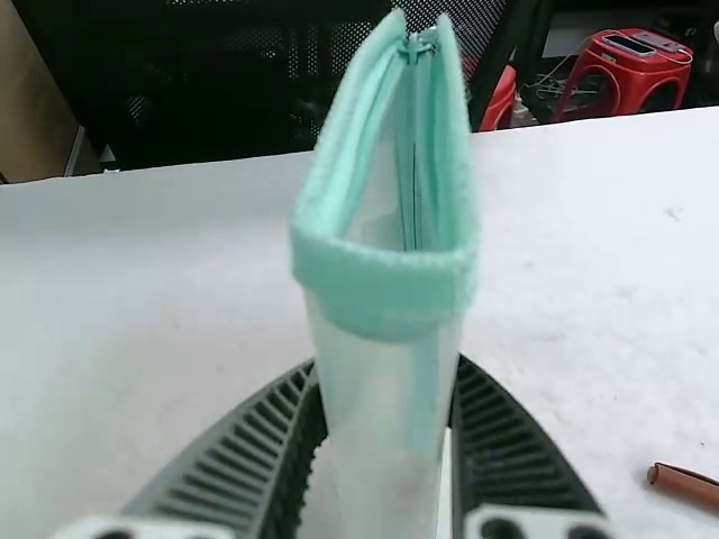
From the camera's point of view, how much farther is the surface at (29, 151) than the surface at (467, 39)? Use inches. Answer: The surface at (29, 151) sits 29.8 inches further back.
What's the distance from my viewpoint to the surface at (20, 492)? Use inches. Answer: It's about 10.7 inches away.
camera to the surface at (115, 293) distance pls
Use inches. Answer: 14.9 inches from the camera.
